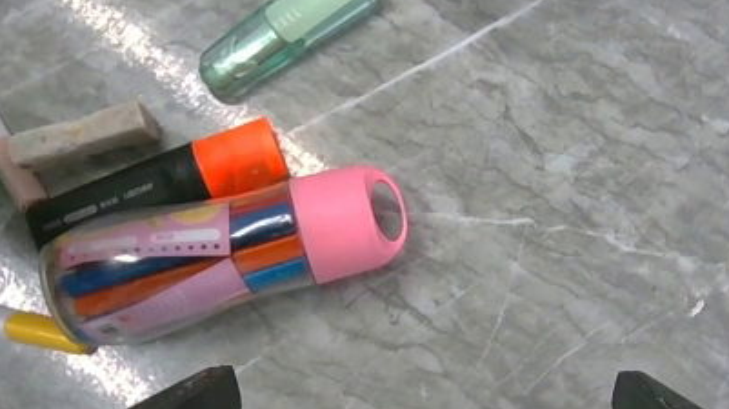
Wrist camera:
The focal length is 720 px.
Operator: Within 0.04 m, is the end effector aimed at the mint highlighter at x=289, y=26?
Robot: nope
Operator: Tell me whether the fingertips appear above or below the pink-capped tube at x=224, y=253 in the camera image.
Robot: below
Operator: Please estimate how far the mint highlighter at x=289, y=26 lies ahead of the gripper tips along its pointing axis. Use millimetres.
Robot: ~198 mm
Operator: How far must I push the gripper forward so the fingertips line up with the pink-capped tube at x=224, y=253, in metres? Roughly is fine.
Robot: ~0.10 m
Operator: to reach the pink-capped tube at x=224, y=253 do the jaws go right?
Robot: nope
